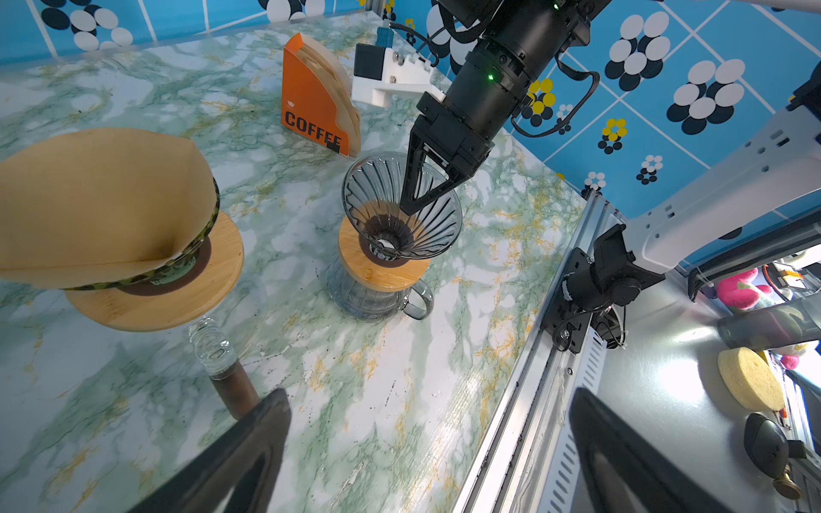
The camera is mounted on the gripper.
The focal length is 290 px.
Operator: Robot, how far forward along the gripper's axis is the orange holder at pixel (306, 101) from your fingertips? Tell me briefly.
Robot: 15.5 in or so.
Operator: How far left or right of the fingertips is the orange holder at pixel (306, 101)? Reply in plain English.
Robot: For the orange holder at pixel (306, 101): 6.7 in to the left.
Operator: How far ahead along the tool axis is the brown paper cone at pixel (102, 190) from the TCP? Tell me briefly.
Robot: Estimated 4.4 in.
Operator: How much should the hand move in the plane at right angles to the fingers to point right at the brown paper cone at pixel (102, 190)? Answer in a sentence.
Robot: Shift it 7.8 in to the left and 1.3 in up.
Operator: I want to point straight at the orange holder at pixel (306, 101). In my camera view, up or down? Answer in a sentence.
Robot: Shift up, then it points at the orange holder at pixel (306, 101).
